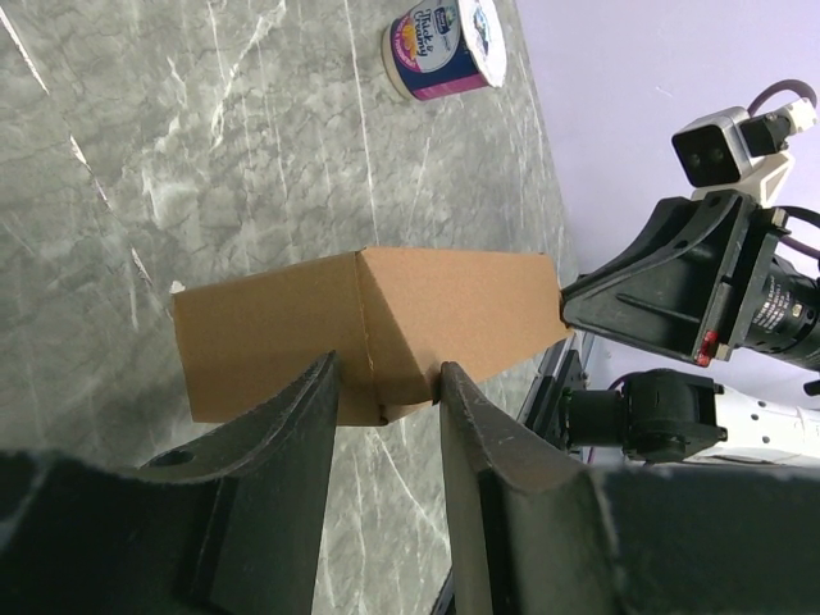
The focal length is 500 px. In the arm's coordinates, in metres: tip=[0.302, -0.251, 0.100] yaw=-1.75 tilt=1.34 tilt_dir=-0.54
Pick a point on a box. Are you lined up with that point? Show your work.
Box: pixel (400, 310)
Going straight down, the gripper lands at: (388, 370)
Offset right in the image ≈ -0.001 m
Offset up in the image ≈ 0.018 m
Image right, in the arm's axes = (cos(yaw), sin(yaw)) = (cos(-1.75), sin(-1.75)) = (-0.178, -0.984)
Image up, in the arm's axes = (-sin(yaw), cos(yaw)) = (0.984, -0.178)
Move = offset right · image right + offset up · image up = -0.001 · (-0.178, -0.984) + 0.018 · (0.984, -0.178) = (0.018, -0.002) m
New position = tip + move = (0.302, -0.251) + (0.018, -0.002) = (0.320, -0.253) m
Distance to move = √(0.018² + (-0.002)²) = 0.018 m
Lined up (within 0.02 m)? 0.018 < 0.02, so yes
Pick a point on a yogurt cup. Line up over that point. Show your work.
Yogurt cup: pixel (442, 50)
Going straight down, the gripper lands at: (388, 370)
Offset right in the image ≈ 0.104 m
Offset up in the image ≈ 0.215 m
Image right, in the arm's axes = (cos(yaw), sin(yaw)) = (cos(-1.75), sin(-1.75)) = (-0.178, -0.984)
Image up, in the arm's axes = (-sin(yaw), cos(yaw)) = (0.984, -0.178)
Move = offset right · image right + offset up · image up = 0.104 · (-0.178, -0.984) + 0.215 · (0.984, -0.178) = (0.193, -0.141) m
New position = tip + move = (0.302, -0.251) + (0.193, -0.141) = (0.495, -0.392) m
Distance to move = √(0.193² + (-0.141)²) = 0.239 m
Already lined up (within 0.02 m)? 0.239 ≥ 0.02, so no
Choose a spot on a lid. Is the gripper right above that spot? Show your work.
Lid: pixel (493, 73)
Going straight down, the gripper lands at: (388, 370)
Offset right in the image ≈ 0.141 m
Offset up in the image ≈ 0.218 m
Image right, in the arm's axes = (cos(yaw), sin(yaw)) = (cos(-1.75), sin(-1.75)) = (-0.178, -0.984)
Image up, in the arm's axes = (-sin(yaw), cos(yaw)) = (0.984, -0.178)
Move = offset right · image right + offset up · image up = 0.141 · (-0.178, -0.984) + 0.218 · (0.984, -0.178) = (0.189, -0.178) m
New position = tip + move = (0.302, -0.251) + (0.189, -0.178) = (0.491, -0.429) m
Distance to move = √(0.189² + (-0.178)²) = 0.260 m
Lined up (within 0.02 m)? 0.260 ≥ 0.02, so no
